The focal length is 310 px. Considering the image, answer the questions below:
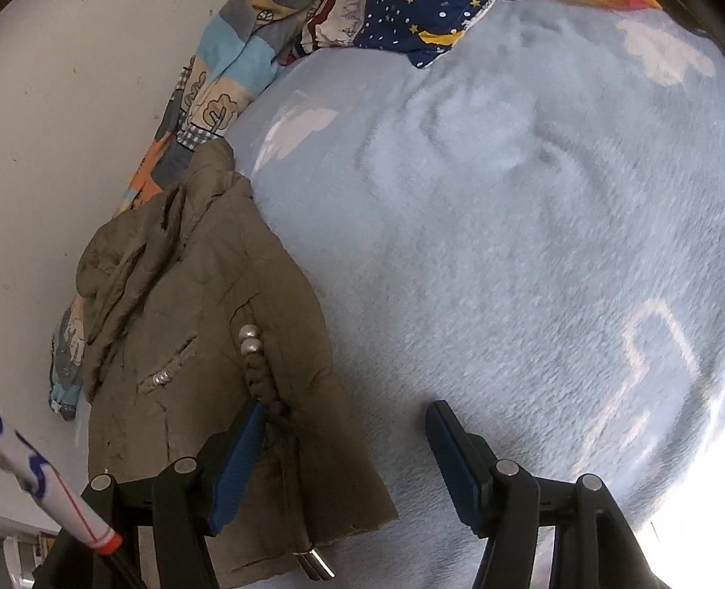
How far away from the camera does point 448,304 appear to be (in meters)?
0.129

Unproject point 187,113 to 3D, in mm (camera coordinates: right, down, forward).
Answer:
(-436, -480, 607)

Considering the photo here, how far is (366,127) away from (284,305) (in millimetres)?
176

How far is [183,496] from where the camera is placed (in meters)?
0.054

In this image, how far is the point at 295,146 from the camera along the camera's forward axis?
0.303m

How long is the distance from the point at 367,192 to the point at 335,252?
0.045 metres

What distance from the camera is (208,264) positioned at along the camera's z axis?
212 millimetres

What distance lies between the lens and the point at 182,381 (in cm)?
17.8

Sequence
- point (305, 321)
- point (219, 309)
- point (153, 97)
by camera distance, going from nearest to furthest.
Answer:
point (305, 321)
point (219, 309)
point (153, 97)

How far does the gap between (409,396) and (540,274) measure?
7.4 cm

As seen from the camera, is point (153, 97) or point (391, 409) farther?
point (153, 97)

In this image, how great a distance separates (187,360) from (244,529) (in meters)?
0.118

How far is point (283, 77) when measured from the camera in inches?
22.45

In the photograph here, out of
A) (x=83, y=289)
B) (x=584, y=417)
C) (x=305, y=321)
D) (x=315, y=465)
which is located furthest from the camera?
(x=83, y=289)

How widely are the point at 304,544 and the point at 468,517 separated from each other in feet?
0.250

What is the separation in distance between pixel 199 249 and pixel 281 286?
13.1cm

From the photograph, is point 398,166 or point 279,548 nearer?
point 279,548

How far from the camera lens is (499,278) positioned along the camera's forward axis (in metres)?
0.121

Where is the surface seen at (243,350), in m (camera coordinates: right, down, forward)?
(-0.058, 0.027, 0.141)

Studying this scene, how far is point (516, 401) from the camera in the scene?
10.0 centimetres

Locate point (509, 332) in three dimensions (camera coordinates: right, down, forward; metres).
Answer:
(0.057, 0.014, 0.111)

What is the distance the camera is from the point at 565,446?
8.3cm

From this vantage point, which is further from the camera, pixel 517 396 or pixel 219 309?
pixel 219 309
